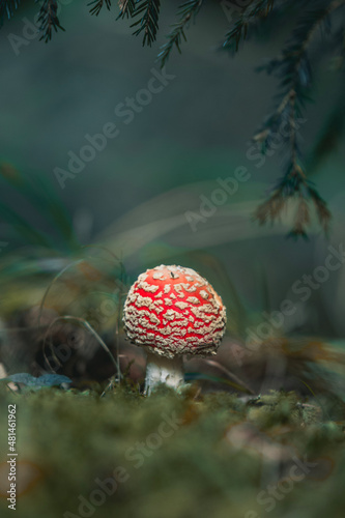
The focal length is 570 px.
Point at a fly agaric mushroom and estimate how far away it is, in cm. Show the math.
Pixel: (173, 320)
Endpoints: (167, 384), (178, 266)
Apparent span = √((178 - 167)² + (384 - 266)²) = 119 px
True span ≈ 5.8 cm
Depth = focal length · true span / apparent span = 570 · 5.8 / 119 = 27.8 cm
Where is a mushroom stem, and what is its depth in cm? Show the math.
Pixel: (163, 371)
Endpoints: (146, 375), (182, 367)
Apparent span = √((182 - 146)² + (375 - 367)²) = 37 px
True span ≈ 2.0 cm
Depth = focal length · true span / apparent span = 570 · 2.0 / 37 = 30.8 cm
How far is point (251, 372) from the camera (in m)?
0.327
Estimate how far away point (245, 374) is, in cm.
32.8
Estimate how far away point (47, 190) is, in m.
0.400
